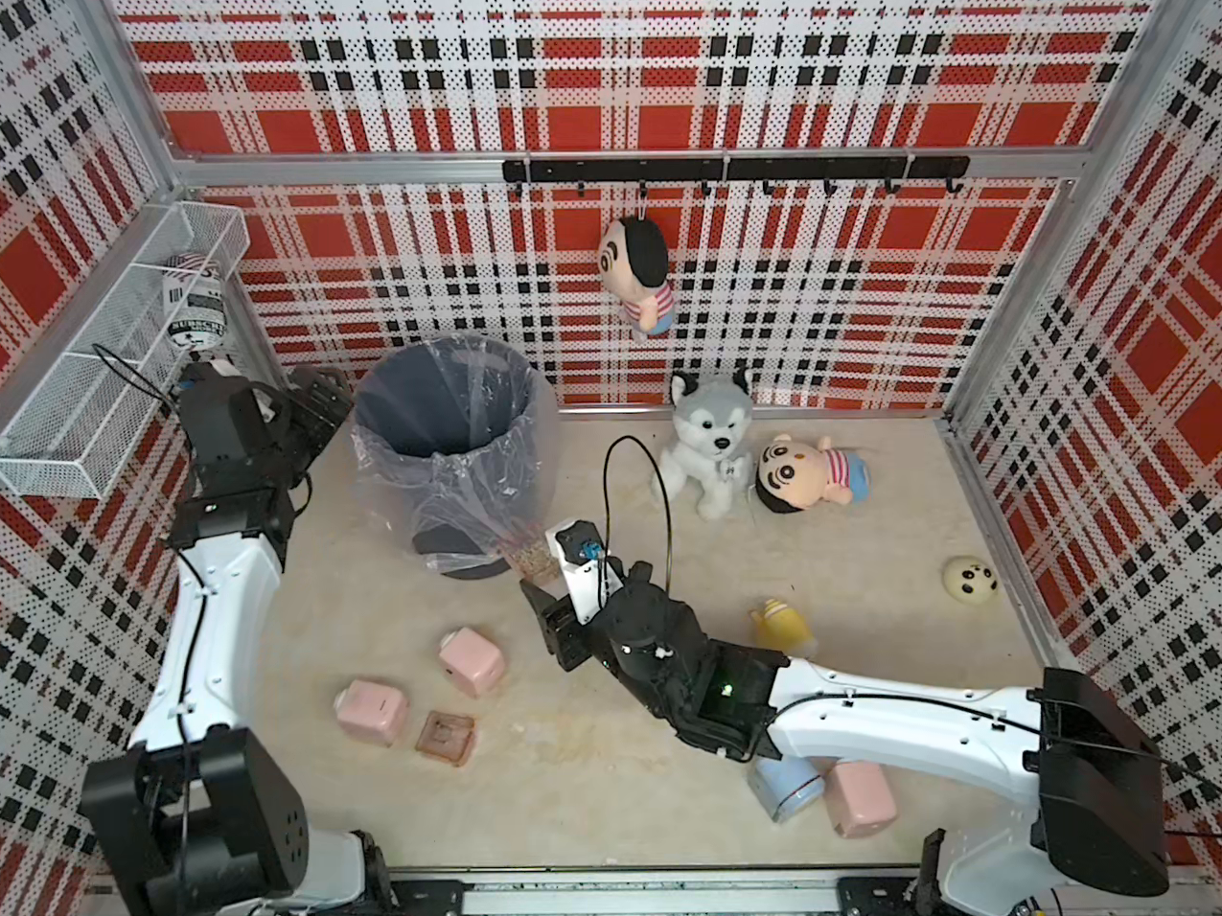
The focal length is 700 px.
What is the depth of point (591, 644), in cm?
64.0
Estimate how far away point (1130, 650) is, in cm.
89.1
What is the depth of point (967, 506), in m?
1.125
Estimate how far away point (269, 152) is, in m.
0.912
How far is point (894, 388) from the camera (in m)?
1.246
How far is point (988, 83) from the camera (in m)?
0.858
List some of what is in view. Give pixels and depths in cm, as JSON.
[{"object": "pink sharpener near bin", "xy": [470, 660], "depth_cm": 87.3}, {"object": "translucent pink sharpener tray", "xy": [445, 736], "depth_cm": 88.3}, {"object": "hanging cartoon boy doll", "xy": [634, 257], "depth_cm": 92.6}, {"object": "black white can in basket", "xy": [194, 295], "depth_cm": 79.6}]
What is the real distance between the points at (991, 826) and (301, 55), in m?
1.057
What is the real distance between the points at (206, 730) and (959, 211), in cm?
107.7
